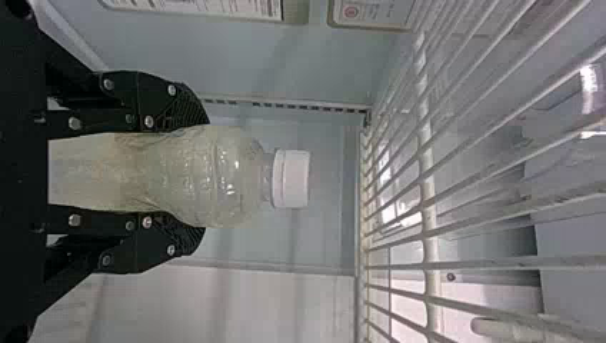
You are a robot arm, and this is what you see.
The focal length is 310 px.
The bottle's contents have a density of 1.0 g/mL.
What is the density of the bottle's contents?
1.0 g/mL
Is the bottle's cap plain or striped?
Plain
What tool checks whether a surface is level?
A spirit level
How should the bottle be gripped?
Firmly, without crushing it
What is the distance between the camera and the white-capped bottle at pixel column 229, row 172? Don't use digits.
one hundred thirty-two millimetres
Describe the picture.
A black gripper holds a pale bottle with a white cap beside a white wire rack.
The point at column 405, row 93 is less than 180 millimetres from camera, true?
no
